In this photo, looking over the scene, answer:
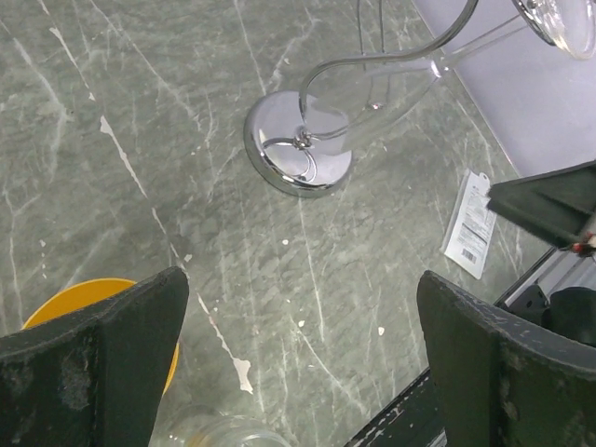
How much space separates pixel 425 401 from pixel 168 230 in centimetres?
35.9

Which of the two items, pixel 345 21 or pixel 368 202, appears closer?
pixel 368 202

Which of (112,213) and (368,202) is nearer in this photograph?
(112,213)

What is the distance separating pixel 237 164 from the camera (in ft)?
1.57

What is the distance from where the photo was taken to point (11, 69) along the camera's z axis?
410mm

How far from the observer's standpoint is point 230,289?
42.7 cm

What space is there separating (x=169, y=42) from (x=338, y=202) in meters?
0.29

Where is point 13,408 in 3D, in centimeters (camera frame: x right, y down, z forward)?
(-4.6, 3.0, 6.6)

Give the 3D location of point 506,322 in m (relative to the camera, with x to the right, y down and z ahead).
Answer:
(0.048, 0.023, 0.090)

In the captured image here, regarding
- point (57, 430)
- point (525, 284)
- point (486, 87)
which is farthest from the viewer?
point (486, 87)

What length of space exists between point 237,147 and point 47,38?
0.738ft

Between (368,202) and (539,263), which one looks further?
(539,263)

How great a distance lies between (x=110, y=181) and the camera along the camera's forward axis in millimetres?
414

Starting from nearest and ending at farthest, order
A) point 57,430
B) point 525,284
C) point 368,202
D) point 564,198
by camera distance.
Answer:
1. point 57,430
2. point 564,198
3. point 368,202
4. point 525,284

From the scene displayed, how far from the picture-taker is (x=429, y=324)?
0.13 meters

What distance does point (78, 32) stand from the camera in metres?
0.45

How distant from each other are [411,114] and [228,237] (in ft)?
1.23

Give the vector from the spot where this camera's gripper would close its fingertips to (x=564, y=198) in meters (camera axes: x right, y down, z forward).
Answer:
(0.212, -0.038, 0.159)

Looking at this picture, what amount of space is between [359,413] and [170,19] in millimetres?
523

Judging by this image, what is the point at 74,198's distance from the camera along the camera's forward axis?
0.39 m

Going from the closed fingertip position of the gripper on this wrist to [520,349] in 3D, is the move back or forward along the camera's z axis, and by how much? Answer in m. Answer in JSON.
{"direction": "back", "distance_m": 0.077}

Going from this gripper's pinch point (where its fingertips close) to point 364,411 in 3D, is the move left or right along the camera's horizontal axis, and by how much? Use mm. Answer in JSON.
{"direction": "right", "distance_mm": 73}

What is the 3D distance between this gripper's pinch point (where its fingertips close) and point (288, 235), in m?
0.33

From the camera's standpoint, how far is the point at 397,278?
0.52 metres

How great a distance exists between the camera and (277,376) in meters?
0.42

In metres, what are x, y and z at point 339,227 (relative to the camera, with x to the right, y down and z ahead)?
(0.053, 0.005, 0.509)

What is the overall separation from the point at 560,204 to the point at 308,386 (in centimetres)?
29.7
